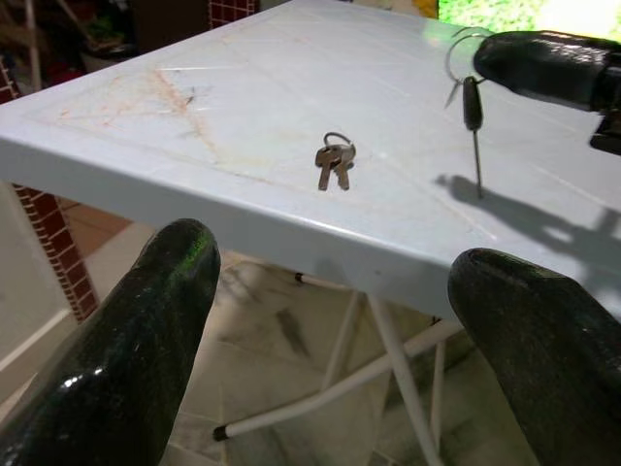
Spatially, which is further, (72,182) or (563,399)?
(72,182)

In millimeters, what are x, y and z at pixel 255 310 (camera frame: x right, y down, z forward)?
(-150, 206, 1029)

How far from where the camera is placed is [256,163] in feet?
0.923

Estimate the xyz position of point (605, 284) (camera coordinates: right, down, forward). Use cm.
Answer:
(16.0, 3.0, 21.5)

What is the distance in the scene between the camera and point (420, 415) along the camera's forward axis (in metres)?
0.618

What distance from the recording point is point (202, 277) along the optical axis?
0.090 meters

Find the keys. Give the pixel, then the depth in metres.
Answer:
(336, 161), 0.286 metres

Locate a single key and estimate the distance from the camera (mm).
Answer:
[471,102], 238 mm

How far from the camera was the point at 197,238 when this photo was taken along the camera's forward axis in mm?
91

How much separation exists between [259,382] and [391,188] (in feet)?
2.424

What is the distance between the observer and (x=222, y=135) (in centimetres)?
31.0

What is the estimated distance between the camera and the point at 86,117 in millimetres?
313

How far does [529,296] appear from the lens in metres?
0.073

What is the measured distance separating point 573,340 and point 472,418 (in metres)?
0.948

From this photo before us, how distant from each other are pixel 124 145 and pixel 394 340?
400 millimetres

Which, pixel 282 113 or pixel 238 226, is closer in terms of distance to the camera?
pixel 238 226

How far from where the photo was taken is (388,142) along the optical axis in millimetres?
329

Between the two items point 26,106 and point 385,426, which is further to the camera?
point 385,426

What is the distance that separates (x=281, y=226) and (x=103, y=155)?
0.456ft
